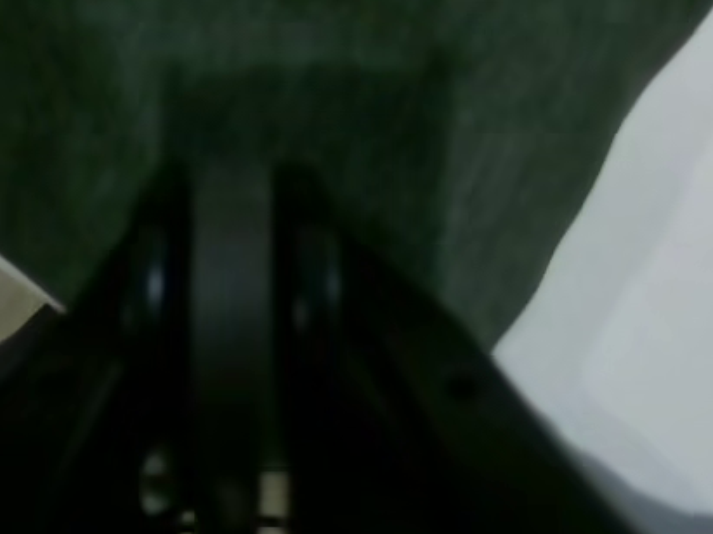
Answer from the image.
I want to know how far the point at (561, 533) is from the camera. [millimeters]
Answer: Around 66 mm.
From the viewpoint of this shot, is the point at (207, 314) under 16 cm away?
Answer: Yep.
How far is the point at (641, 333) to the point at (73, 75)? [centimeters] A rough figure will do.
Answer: Around 10 cm.
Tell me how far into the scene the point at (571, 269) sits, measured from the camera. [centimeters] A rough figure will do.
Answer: Around 16 cm.
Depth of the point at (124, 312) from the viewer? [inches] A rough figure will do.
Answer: Around 3 in.
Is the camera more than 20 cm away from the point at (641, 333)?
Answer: Nope.
